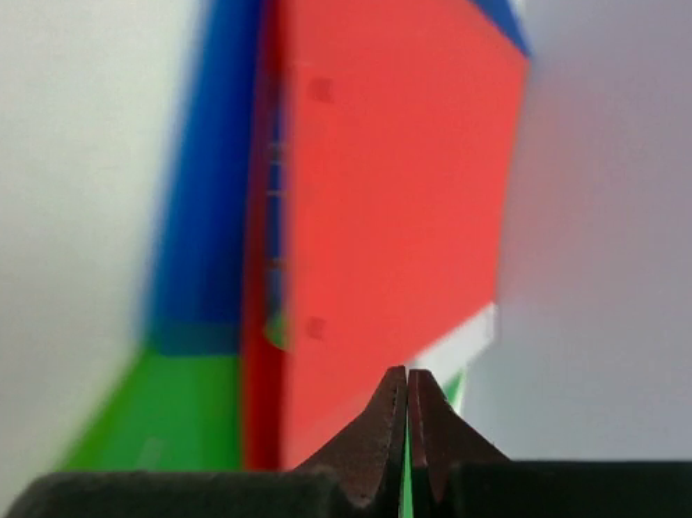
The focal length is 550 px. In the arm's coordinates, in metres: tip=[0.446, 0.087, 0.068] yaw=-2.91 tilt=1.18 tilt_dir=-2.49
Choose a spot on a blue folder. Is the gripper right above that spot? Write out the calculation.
Blue folder: pixel (216, 169)
Where the gripper would land: (193, 329)
Gap right in the image ≈ 0.021 m
Gap up in the image ≈ 0.047 m
Image right, in the arm's axes = (cos(yaw), sin(yaw)) = (cos(-2.91), sin(-2.91)) = (-0.973, -0.230)
Image up, in the arm's axes = (-sin(yaw), cos(yaw)) = (0.230, -0.973)
Move = gap right * image right + gap up * image up = 0.021 * (-0.973, -0.230) + 0.047 * (0.230, -0.973) = (-0.010, -0.051) m
Target = tip + move = (0.446, 0.087) + (-0.010, -0.051) = (0.436, 0.036) m
Distance to move = sqrt((-0.010)^2 + (-0.051)^2) = 0.052 m
Lined up (within 0.02 m)? 0.052 >= 0.02, so no
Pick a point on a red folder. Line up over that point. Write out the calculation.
Red folder: pixel (390, 169)
Where the gripper would land: (193, 329)
Gap right in the image ≈ 0.118 m
Gap up in the image ≈ 0.029 m
Image right, in the arm's axes = (cos(yaw), sin(yaw)) = (cos(-2.91), sin(-2.91)) = (-0.973, -0.230)
Image up, in the arm's axes = (-sin(yaw), cos(yaw)) = (0.230, -0.973)
Move = gap right * image right + gap up * image up = 0.118 * (-0.973, -0.230) + 0.029 * (0.230, -0.973) = (-0.108, -0.055) m
Target = tip + move = (0.446, 0.087) + (-0.108, -0.055) = (0.338, 0.032) m
Distance to move = sqrt((-0.108)^2 + (-0.055)^2) = 0.121 m
Lined up already (within 0.02 m)? 0.121 >= 0.02, so no
